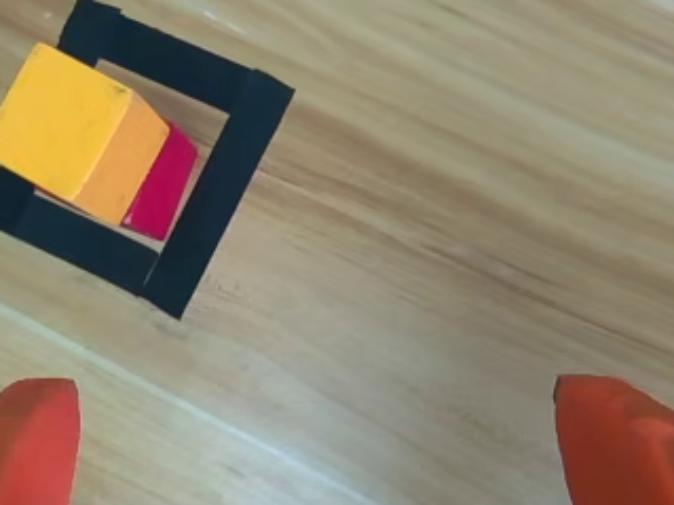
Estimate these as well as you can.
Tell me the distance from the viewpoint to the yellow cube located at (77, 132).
25.7 cm.
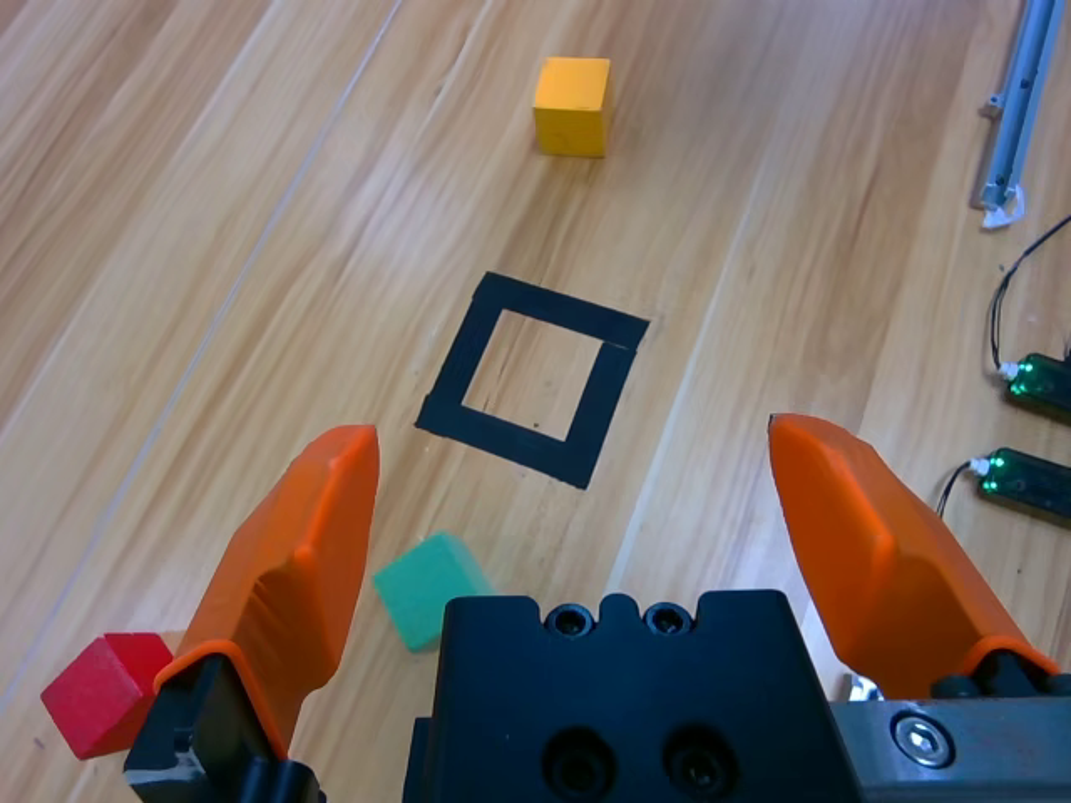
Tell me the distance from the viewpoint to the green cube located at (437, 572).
30.2 cm.
